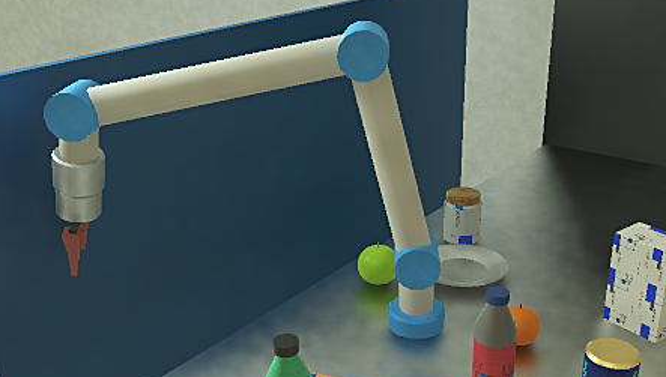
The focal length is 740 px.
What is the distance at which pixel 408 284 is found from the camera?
113.0 cm

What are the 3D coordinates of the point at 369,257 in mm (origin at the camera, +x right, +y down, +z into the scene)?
(64, 122, 1302)

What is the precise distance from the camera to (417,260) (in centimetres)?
111.4

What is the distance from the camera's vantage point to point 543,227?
1.53m

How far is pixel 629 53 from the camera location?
1.81 m

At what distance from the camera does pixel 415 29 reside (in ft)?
6.24

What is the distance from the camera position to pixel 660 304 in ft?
3.62

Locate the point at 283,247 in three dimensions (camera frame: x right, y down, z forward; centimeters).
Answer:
(-11.2, 13.3, 167.7)

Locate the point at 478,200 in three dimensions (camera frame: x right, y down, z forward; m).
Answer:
(0.284, 0.024, 1.439)

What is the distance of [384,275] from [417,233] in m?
0.21

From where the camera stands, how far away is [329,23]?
1.64m

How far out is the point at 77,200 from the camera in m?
1.10

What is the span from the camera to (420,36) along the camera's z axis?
1.93 m
